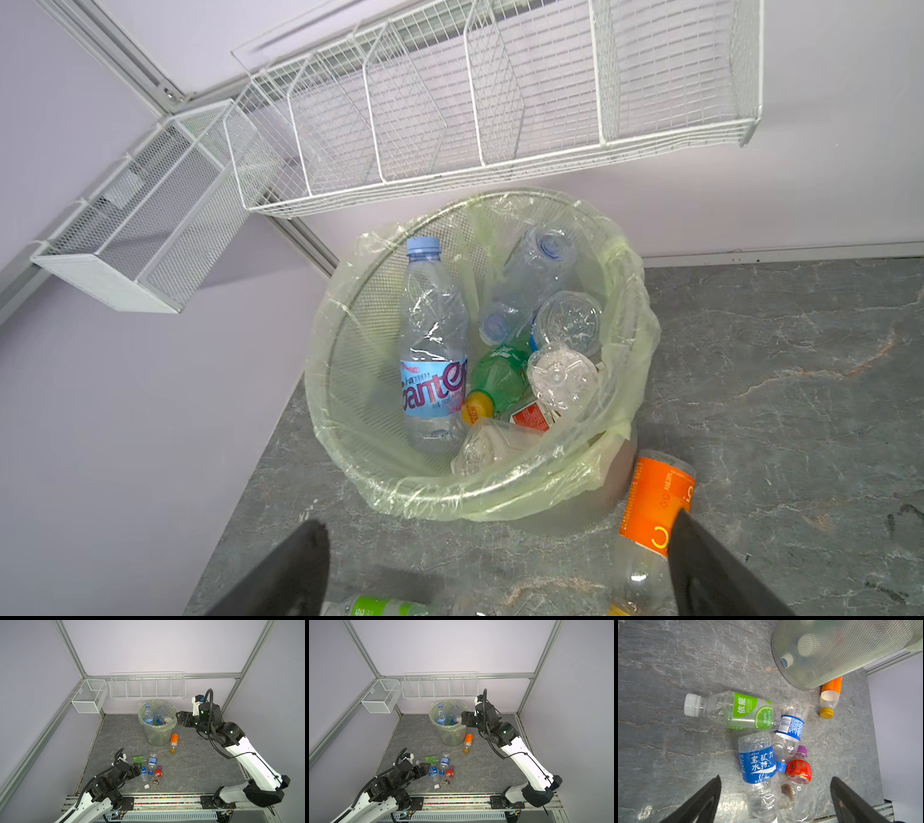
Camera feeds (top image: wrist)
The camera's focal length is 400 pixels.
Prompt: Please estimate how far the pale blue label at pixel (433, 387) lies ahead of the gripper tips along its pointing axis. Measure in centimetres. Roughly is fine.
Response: 24cm forward.

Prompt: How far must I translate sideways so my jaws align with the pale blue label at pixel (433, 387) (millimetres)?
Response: Probably 54mm left.

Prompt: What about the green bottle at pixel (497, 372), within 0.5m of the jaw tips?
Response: Yes.

